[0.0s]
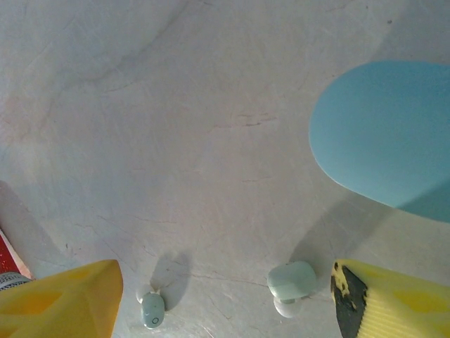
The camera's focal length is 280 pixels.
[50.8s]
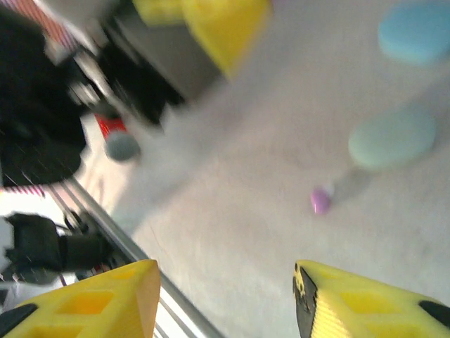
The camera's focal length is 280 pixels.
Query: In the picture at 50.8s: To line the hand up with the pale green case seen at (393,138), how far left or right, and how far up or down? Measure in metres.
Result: Aligning the claw with the pale green case seen at (393,138) in the gripper's frame takes 0.129 m right and 0.002 m up.
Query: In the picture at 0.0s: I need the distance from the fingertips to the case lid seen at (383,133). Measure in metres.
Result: The gap from the gripper tips to the case lid seen at (383,133) is around 0.065 m.
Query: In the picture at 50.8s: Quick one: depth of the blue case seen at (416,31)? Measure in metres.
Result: The depth of the blue case seen at (416,31) is 0.214 m.
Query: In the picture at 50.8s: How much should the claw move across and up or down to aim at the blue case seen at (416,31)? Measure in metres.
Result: You point straight at the blue case seen at (416,31) after moving 0.150 m right and 0.075 m up.
